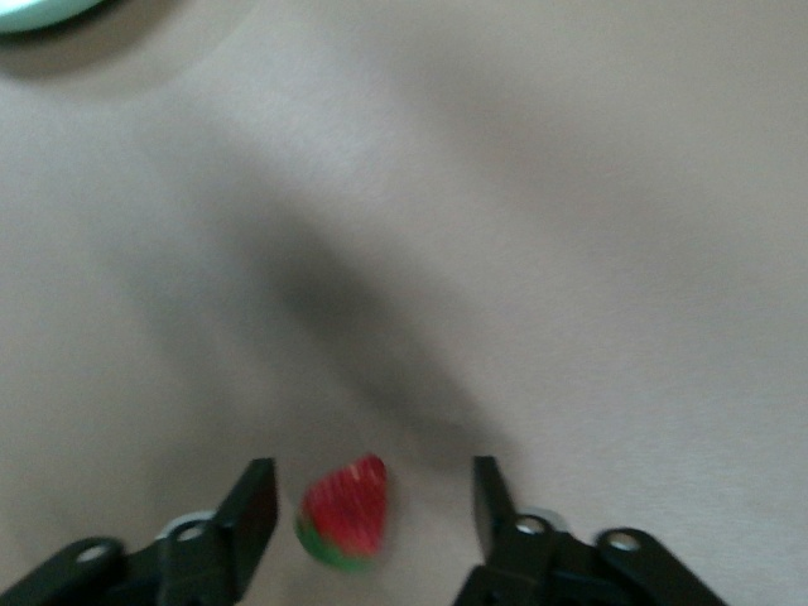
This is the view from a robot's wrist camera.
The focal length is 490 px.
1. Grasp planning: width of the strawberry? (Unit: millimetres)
29 mm
